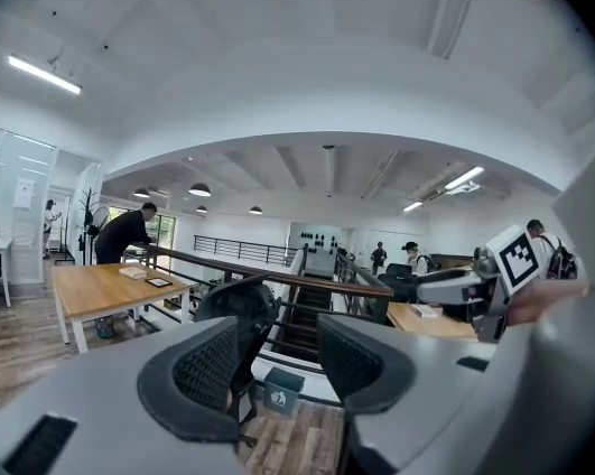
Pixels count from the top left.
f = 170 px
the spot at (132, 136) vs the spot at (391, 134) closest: the spot at (391, 134)
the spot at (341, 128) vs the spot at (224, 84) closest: the spot at (341, 128)
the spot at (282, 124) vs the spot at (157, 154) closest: the spot at (282, 124)
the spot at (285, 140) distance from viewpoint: 138 centimetres
